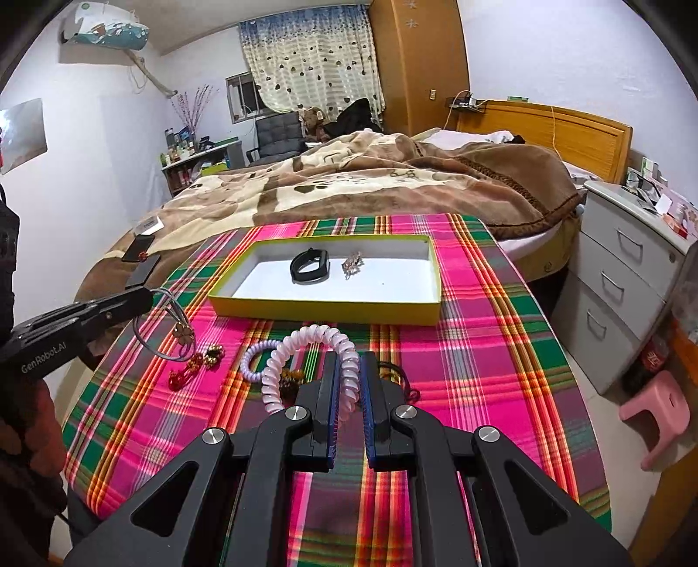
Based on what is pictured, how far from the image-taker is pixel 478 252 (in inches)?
15.01

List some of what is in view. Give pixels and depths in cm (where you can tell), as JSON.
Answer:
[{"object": "yellow-rimmed white tray", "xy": [322, 312], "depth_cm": 29.0}, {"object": "black band", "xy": [309, 266]}, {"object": "grey nightstand", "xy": [624, 279]}, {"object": "flower pendant", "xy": [180, 334], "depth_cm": 16.9}, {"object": "purple spiral ring", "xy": [254, 356]}, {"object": "pale pink spiral bracelet", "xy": [313, 349]}]

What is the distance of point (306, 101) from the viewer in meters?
2.147

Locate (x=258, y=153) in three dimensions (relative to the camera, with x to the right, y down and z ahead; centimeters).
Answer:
(-89.0, -139.3, 232.0)

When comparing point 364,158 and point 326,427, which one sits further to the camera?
point 364,158

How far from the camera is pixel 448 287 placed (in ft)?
1.061

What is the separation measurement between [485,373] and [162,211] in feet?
4.030

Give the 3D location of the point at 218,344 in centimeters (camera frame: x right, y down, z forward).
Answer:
(-15.3, 6.1, 29.0)

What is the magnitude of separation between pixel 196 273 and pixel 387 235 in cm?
33.9

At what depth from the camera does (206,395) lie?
0.232 meters

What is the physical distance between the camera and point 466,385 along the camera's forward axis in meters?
0.213

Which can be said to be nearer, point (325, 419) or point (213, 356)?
point (325, 419)

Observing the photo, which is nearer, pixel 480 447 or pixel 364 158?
pixel 480 447

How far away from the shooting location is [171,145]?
1.976 m

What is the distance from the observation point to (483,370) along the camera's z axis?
0.727 ft

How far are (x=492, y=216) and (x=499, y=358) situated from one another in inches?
21.71

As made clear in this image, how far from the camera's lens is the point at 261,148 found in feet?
7.478

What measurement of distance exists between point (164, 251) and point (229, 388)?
689 millimetres
